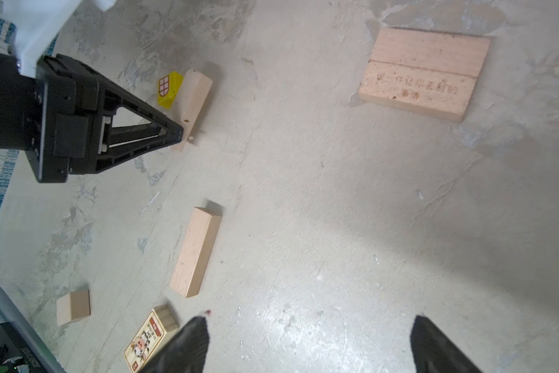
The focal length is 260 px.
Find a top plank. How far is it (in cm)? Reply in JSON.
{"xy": [450, 53], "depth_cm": 17.6}
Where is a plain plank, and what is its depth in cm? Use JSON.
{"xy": [185, 282], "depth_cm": 24.0}
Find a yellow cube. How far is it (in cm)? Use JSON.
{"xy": [170, 83], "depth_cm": 27.9}
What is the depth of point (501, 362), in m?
0.153
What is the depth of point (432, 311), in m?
0.171
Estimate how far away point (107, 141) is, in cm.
19.7
